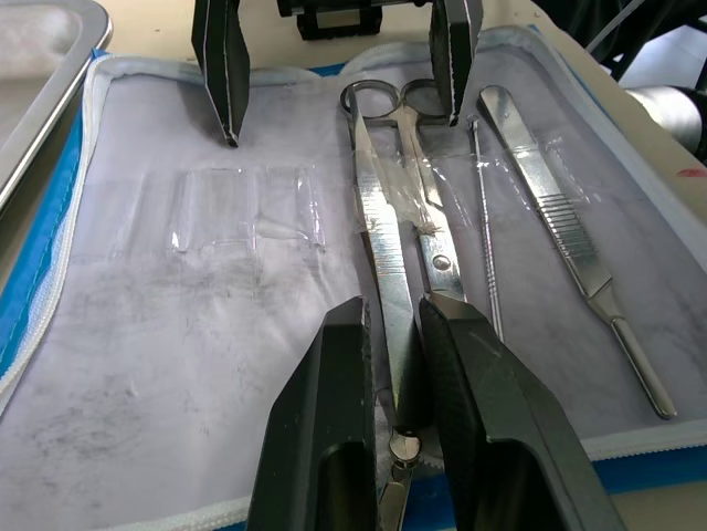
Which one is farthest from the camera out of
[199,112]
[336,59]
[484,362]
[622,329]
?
[336,59]

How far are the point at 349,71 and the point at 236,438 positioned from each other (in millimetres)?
139

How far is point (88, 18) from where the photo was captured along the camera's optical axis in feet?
0.60

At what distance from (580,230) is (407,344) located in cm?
5.9

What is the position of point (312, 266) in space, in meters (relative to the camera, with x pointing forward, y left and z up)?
(0.114, 0.011, -0.001)

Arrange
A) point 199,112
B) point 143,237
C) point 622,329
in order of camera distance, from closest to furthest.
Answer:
point 622,329, point 143,237, point 199,112

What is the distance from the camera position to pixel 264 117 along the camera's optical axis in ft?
0.50

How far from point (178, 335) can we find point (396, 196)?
0.228 ft

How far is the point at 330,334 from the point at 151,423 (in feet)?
0.15

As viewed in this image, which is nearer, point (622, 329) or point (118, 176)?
point (622, 329)

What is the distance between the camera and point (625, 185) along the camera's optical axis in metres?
0.12

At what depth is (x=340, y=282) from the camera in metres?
0.11

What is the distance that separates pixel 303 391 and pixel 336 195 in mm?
71

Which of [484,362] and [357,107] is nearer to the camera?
[484,362]

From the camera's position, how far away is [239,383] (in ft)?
0.32

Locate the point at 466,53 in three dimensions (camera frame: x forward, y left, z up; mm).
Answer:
(141, -36, 68)

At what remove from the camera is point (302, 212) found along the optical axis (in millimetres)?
125

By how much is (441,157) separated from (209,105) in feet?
0.28

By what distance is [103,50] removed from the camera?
6.97 inches

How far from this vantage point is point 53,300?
0.11 metres

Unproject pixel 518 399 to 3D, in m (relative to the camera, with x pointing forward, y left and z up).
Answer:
(0.064, -0.024, -0.020)

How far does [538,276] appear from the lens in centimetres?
10.9

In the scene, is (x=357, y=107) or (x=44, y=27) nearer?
(x=357, y=107)
